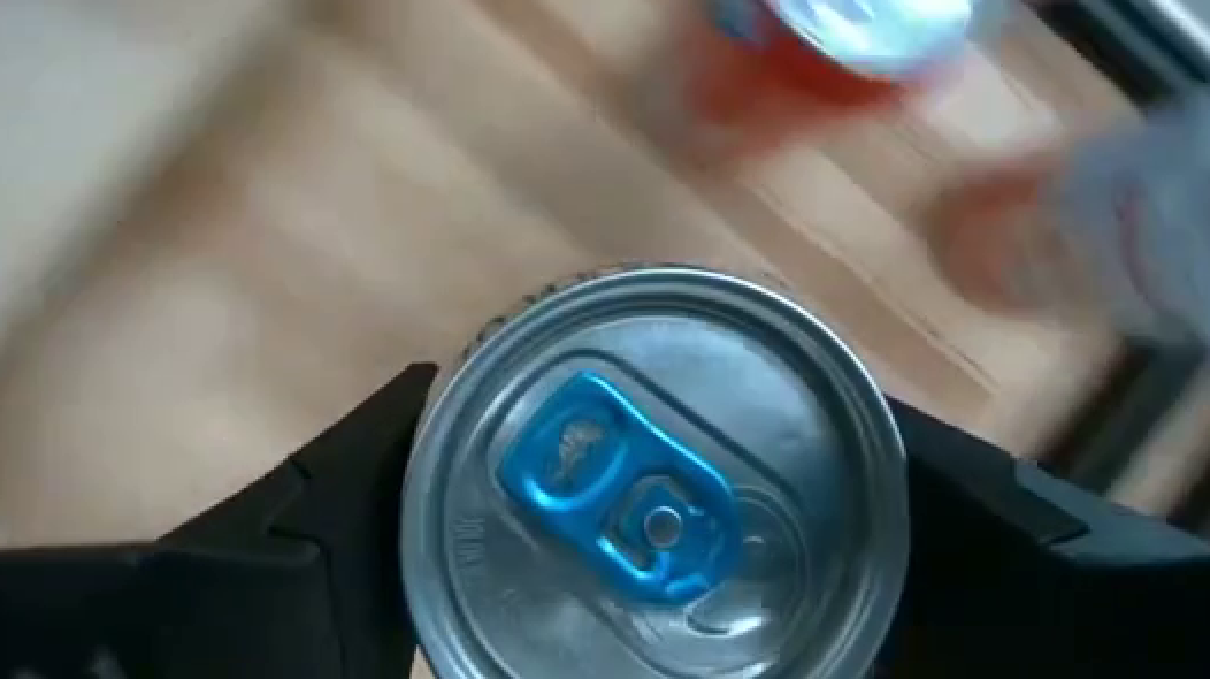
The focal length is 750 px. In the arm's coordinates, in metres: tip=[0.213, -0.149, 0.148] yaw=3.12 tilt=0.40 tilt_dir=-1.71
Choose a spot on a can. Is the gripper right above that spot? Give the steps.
Can: at (654, 500)
Where the gripper would land: (645, 393)
Error right in the picture: about -0.004 m
Error up in the picture: about -0.006 m
Picture right, in the arm's axes = (cos(yaw), sin(yaw)) = (cos(3.12), sin(3.12)) = (-1.000, 0.022)
Picture up, in the arm's axes = (-sin(yaw), cos(yaw)) = (-0.022, -1.000)
Move = error right * picture right + error up * picture up = -0.004 * (-1.000, 0.022) + (-0.006) * (-0.022, -1.000) = (0.004, 0.006) m
Target = tip + move = (0.213, -0.149) + (0.004, 0.006) = (0.217, -0.143) m
Length of the move = sqrt(0.004^2 + 0.006^2) = 0.007 m
Lined up (within 0.02 m)? 0.007 < 0.02, so yes
